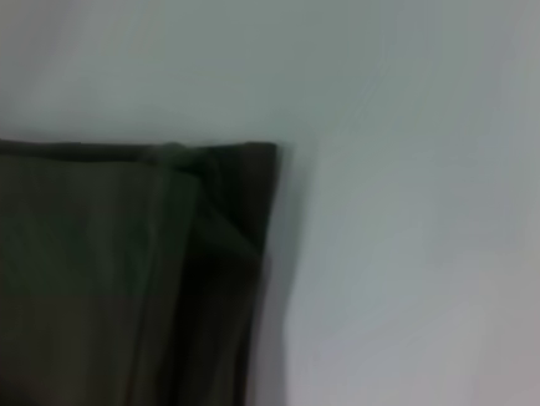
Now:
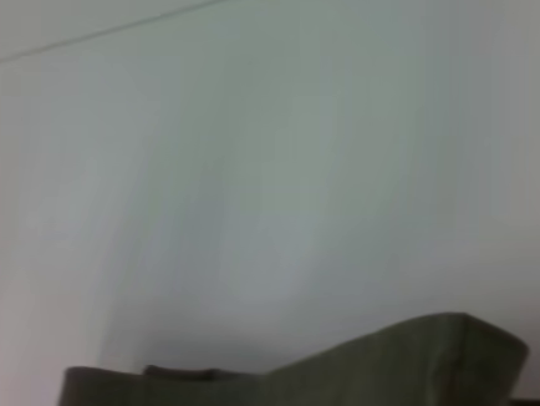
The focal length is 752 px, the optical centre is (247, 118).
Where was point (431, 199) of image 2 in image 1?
[201, 6]
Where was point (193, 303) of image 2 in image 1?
[10, 73]
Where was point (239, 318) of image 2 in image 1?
[44, 86]
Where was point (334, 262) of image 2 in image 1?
[122, 48]
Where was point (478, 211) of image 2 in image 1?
[230, 17]
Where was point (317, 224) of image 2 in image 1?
[116, 19]
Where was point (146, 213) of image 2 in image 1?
out of view
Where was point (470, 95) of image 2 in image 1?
out of view
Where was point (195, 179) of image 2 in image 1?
out of view
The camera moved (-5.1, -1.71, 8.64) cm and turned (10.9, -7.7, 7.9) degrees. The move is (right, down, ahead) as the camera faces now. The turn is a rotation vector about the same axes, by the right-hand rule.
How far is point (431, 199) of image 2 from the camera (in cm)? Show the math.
In image 1: (201, 6)
Lens distortion: small
Corrected for the turn = (201, 6) rotated by (-10.9, 7.7, -7.9) degrees = (297, 150)
Disparity in x = 297 - 431 = -134 px
Pixels from centre = 297 - 247 = 50 px
Depth = (focal length * move right - pixels from centre * move ahead) / disparity = (752 * (-5.1) - 50 * 8.64) / (-134) = (-3835.2 - 432) / (-134) = -4267.2 / (-134) = 31.8 cm
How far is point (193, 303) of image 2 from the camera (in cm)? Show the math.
In image 1: (10, 73)
Lens distortion: small
Corrected for the turn = (10, 73) rotated by (-10.9, 7.7, -7.9) degrees = (121, 241)
Disparity in x = 121 - 193 = -72 px
Pixels from centre = 121 - 247 = -126 px
Depth = (focal length * move right - pixels from centre * move ahead) / disparity = (752 * (-5.1) - (-126) * 8.64) / (-72) = (-3835.2 - (-1088.64)) / (-72) = -2746.56 / (-72) = 38.1 cm
